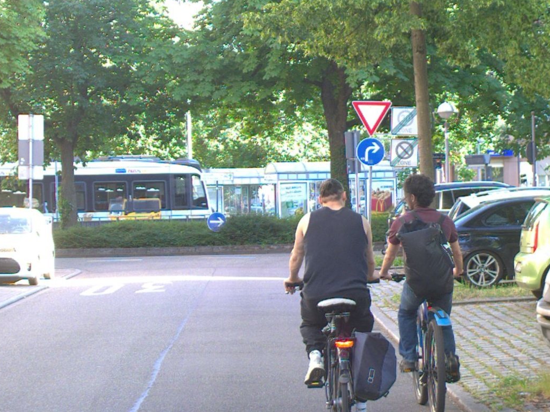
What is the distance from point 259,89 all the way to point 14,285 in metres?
20.4

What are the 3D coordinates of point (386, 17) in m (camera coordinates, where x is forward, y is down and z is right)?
(26.01, -2.67, 1.59)

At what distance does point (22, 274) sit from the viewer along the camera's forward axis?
3479 centimetres

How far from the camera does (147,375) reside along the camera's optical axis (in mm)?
16503

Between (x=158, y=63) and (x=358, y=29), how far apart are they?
28427mm

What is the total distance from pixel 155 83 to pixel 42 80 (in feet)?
16.7

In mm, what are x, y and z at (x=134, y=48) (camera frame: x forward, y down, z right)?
(55143, -4746, -4250)

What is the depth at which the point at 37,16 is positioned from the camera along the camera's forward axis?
157 feet

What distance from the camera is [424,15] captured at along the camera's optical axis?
23.6 m

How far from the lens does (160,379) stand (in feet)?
52.8

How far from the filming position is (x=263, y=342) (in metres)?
20.1

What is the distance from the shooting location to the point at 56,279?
35487mm

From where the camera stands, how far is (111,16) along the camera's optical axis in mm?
54998

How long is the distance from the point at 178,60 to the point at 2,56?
24.6 ft

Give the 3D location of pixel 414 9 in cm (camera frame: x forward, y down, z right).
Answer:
(2379, -255, 181)

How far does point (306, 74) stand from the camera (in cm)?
5628
